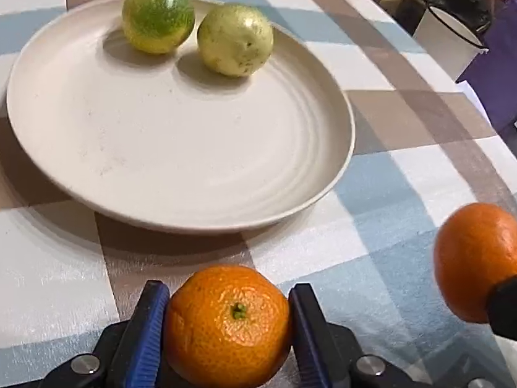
Where along the depth axis is the cream plate at <164, 152>, counting from the camera (millimetres)? Answer: ~213 mm
Where along the depth axis is the green-yellow citrus at <156, 18>, counting from the camera (millimetres)? Answer: ~232 mm
Where along the depth axis is the yellow citrus at <235, 39>, counting from the camera (millimetres)? Answer: ~236 mm
More than 30 mm wide: is that true of the yellow citrus at <235, 39>? (yes/no) Answer: yes
